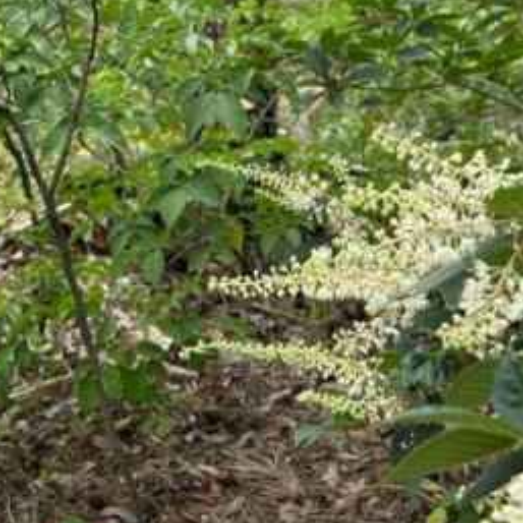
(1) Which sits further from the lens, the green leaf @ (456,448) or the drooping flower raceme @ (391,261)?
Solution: the drooping flower raceme
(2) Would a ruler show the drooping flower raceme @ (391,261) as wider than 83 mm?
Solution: yes
